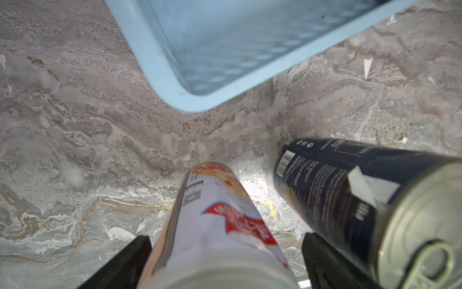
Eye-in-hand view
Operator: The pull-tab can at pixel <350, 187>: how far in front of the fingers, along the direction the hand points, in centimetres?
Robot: 0.6
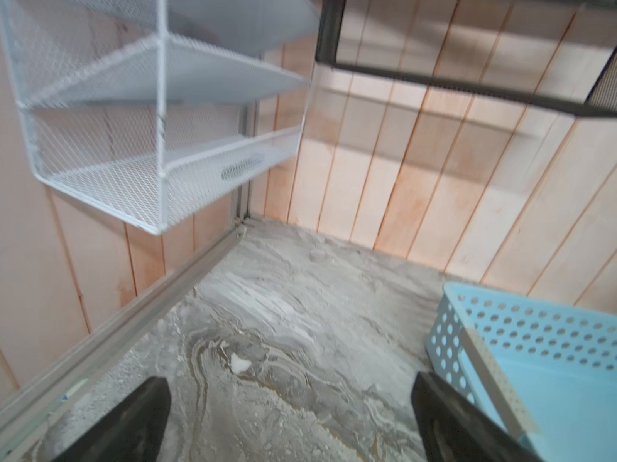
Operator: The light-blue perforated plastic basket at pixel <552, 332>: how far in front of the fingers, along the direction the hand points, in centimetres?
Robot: 15.4
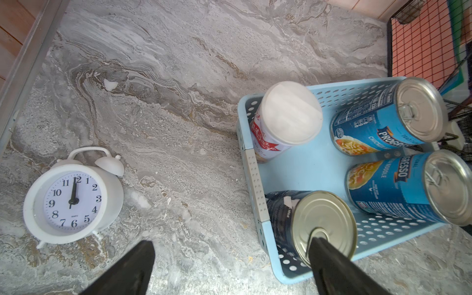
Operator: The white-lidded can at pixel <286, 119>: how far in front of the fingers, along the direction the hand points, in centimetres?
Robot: 9.7
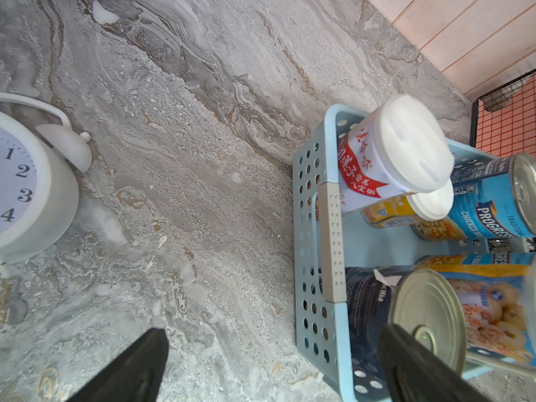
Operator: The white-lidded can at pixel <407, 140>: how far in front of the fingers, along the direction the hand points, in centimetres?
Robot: 8.4
